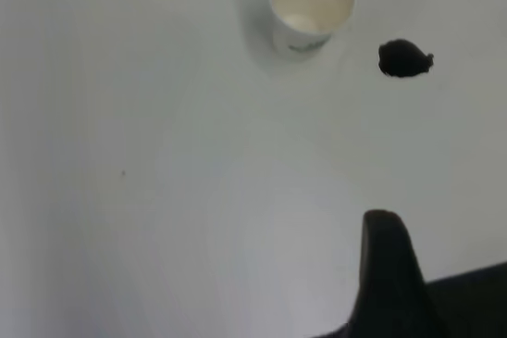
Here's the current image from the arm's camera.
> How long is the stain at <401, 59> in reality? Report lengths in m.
~0.066 m
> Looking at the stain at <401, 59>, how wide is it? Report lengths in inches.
~1.9 in
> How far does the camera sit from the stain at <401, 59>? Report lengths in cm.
~68.6 cm
